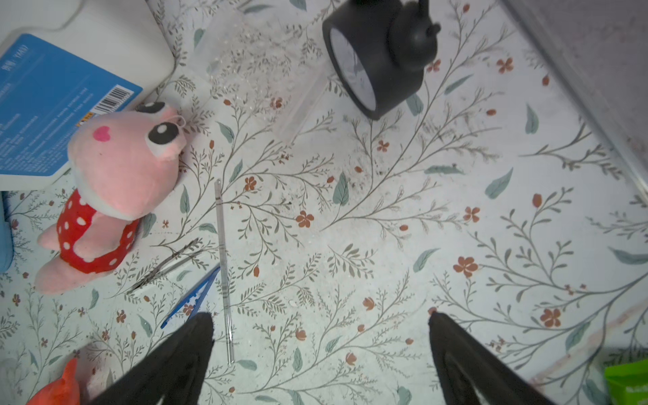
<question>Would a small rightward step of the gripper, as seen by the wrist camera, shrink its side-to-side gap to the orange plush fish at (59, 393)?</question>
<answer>no</answer>
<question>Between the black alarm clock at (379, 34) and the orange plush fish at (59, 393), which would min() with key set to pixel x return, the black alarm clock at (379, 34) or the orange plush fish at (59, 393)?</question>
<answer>the orange plush fish</answer>
